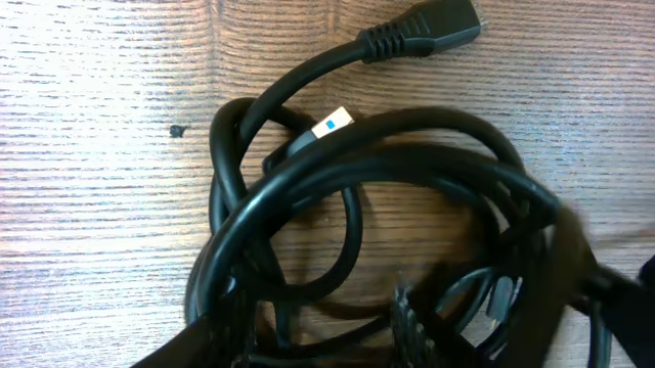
- Roughly how far is the spot at [608, 227] from the spot at [514, 204] in the actual scene? [millimeters] Format: JSON
- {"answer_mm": 64}
- Find out if the spot at [36, 233] is farther than 200mm from the camera
Format: JSON
- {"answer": false}
- Let me know the depth of the spot at [608, 227]. [millimeters] Format: JSON
- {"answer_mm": 142}
- What's the depth of the spot at [627, 183] in this frame? [millimeters] Format: JSON
- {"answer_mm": 137}
- Find the depth of the spot at [514, 204]. [millimeters] Format: JSON
- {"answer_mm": 115}
- please estimate depth for the spot at [301, 353]
[millimeters] Format: JSON
- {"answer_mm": 129}
- Estimate the camera's range to the spot at [145, 264]. [millimeters] Format: JSON
- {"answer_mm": 119}
